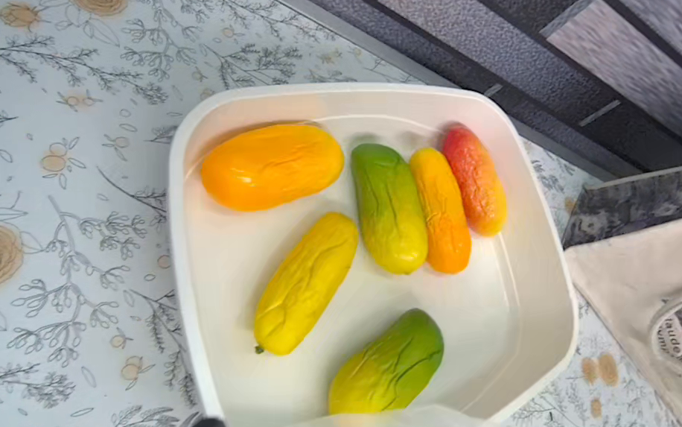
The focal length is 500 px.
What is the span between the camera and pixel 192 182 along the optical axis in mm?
432

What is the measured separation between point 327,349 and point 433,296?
12.0 centimetres

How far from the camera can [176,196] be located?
0.342m

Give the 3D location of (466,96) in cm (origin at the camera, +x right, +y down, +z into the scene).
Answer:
(13.1, -11.4, 50.2)

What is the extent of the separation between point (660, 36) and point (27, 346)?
630 millimetres

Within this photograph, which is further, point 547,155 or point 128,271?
point 547,155

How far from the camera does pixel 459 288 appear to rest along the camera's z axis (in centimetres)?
52.3

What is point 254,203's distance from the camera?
41.0 cm

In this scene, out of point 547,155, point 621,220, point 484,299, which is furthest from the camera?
point 547,155

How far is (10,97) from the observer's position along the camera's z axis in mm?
396

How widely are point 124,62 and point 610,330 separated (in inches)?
23.85

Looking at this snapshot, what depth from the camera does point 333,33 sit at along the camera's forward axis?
541mm

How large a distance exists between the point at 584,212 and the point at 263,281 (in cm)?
44.4

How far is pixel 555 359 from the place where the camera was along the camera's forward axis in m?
0.466

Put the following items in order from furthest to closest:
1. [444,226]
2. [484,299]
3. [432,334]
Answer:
1. [484,299]
2. [444,226]
3. [432,334]

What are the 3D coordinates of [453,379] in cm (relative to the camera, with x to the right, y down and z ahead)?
(11.1, 14.8, 49.0)

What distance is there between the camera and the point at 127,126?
426 millimetres

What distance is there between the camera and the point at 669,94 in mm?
589

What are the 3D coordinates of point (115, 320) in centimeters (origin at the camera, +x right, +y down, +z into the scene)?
(-14.0, 6.2, 38.7)

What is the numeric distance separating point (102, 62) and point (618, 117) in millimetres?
613

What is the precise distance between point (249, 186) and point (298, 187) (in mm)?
41

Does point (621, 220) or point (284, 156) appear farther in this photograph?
point (621, 220)

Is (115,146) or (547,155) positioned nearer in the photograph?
(115,146)
